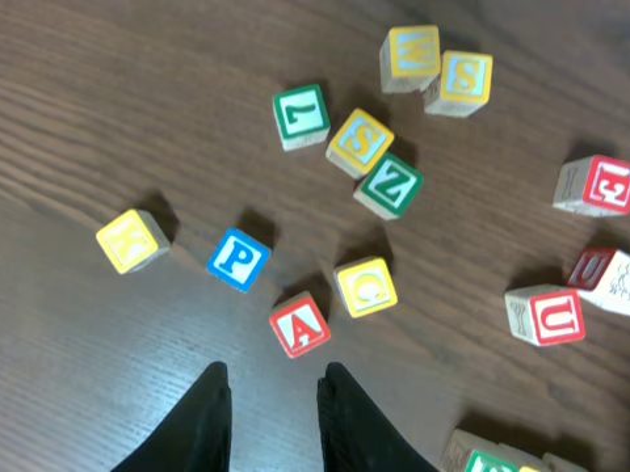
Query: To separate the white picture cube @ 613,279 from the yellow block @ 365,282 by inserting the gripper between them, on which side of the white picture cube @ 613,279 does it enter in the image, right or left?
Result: left
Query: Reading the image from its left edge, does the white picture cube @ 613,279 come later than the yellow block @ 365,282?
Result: yes
